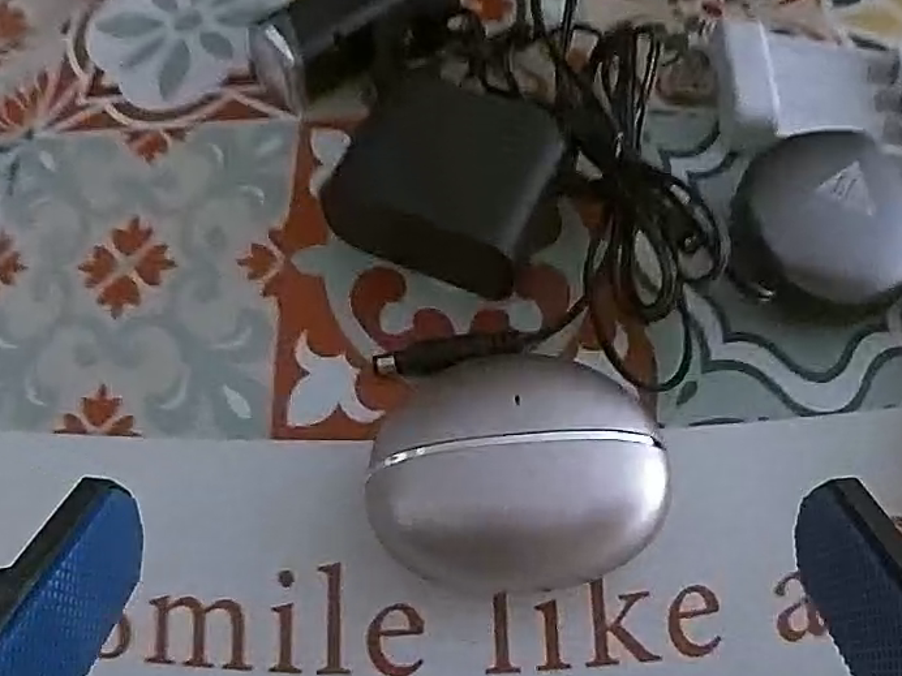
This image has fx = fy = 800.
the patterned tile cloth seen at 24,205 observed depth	22.2cm
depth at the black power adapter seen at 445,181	19.3cm
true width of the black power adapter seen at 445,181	5.2cm
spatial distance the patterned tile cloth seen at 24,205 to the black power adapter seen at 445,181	13.5cm
